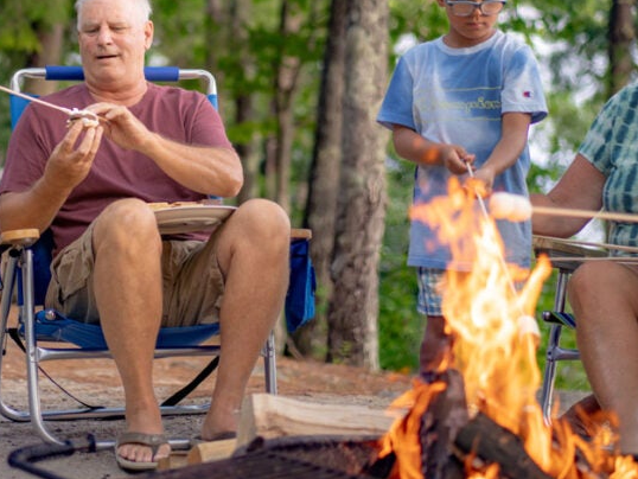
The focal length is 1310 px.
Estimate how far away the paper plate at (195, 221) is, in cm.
336.1
